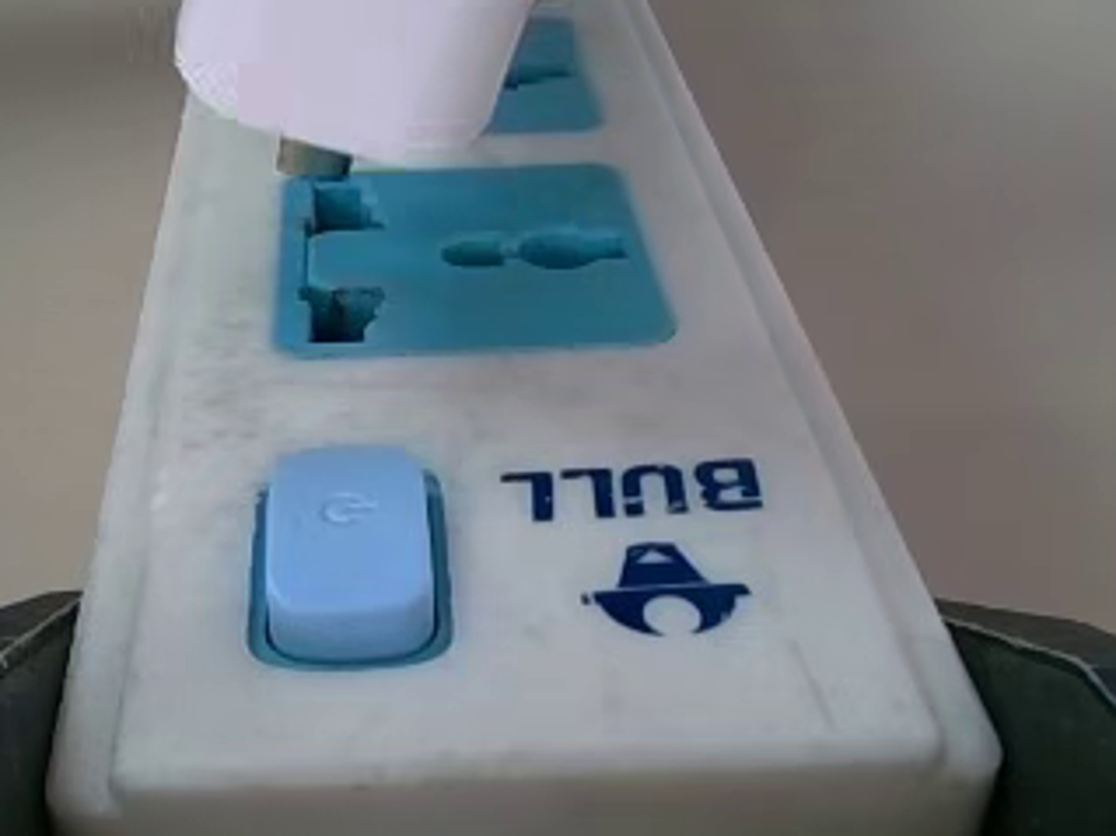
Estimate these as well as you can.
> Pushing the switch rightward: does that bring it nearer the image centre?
yes
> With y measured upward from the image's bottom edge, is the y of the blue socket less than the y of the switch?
no
